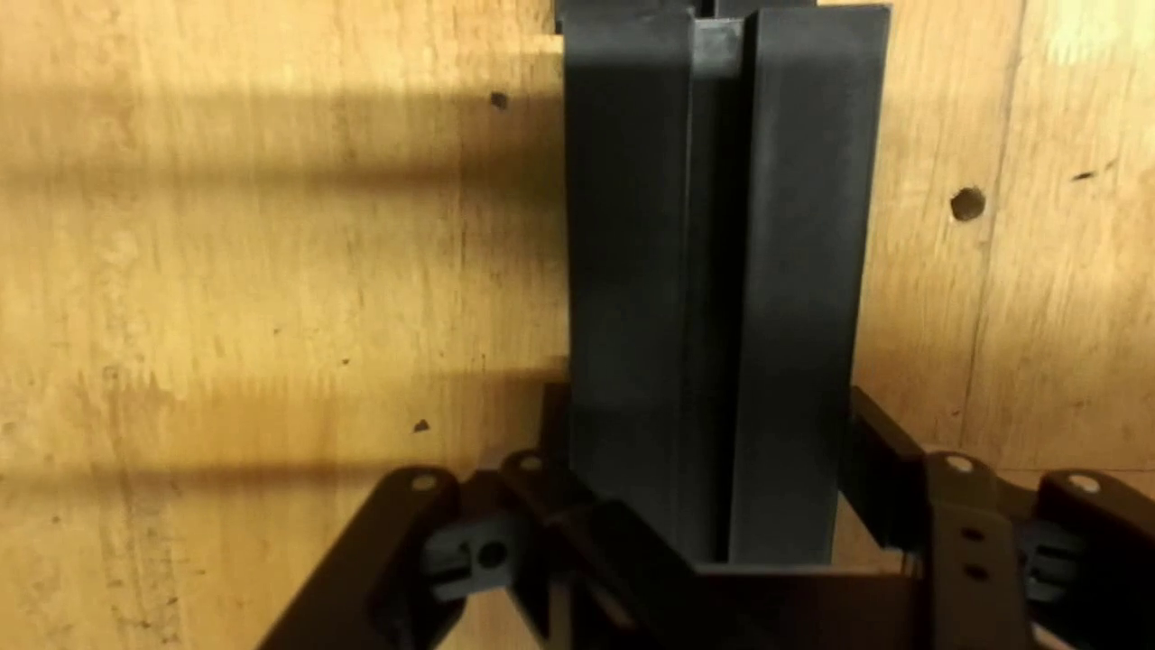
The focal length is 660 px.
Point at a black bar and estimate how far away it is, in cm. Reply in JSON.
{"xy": [819, 46], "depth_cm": 12.5}
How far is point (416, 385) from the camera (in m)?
0.189
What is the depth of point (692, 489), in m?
0.166
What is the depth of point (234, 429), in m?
0.189
